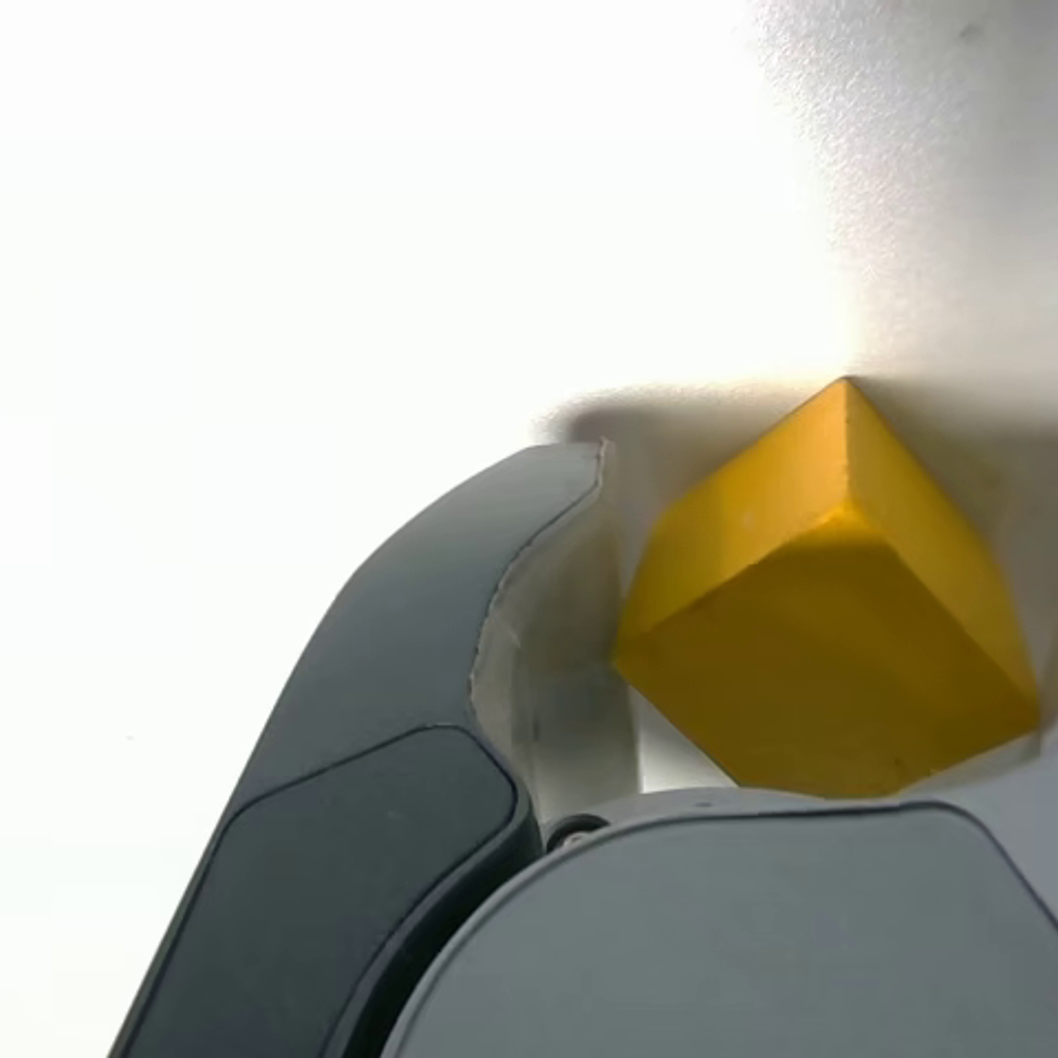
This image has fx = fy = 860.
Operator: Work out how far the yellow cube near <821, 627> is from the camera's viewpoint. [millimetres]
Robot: 107 millimetres
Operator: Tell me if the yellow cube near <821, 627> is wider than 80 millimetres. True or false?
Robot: False
